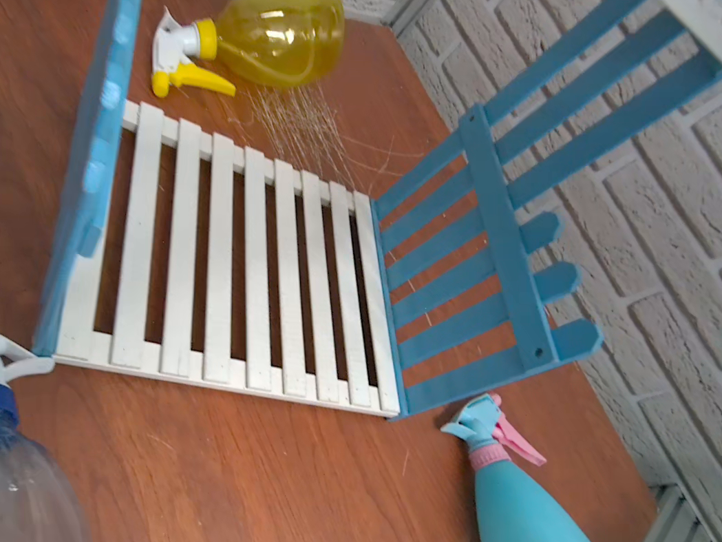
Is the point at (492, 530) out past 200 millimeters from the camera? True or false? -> true
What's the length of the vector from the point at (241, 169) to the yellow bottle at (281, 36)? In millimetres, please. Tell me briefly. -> Close to 143 millimeters.
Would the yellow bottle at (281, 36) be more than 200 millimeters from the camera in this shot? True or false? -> true
